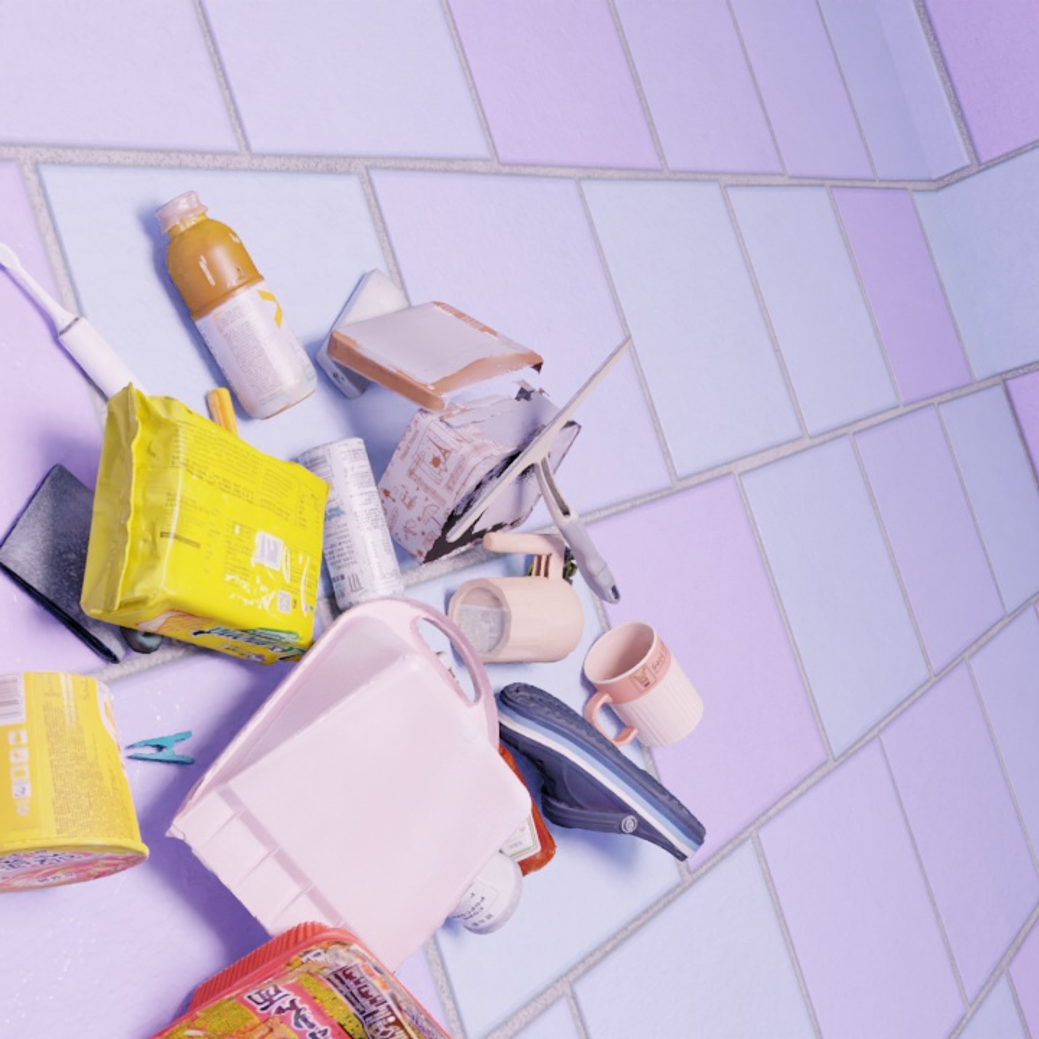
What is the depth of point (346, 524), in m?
1.090
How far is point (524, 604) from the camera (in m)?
1.184
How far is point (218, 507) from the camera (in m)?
0.923
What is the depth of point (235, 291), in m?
1.042
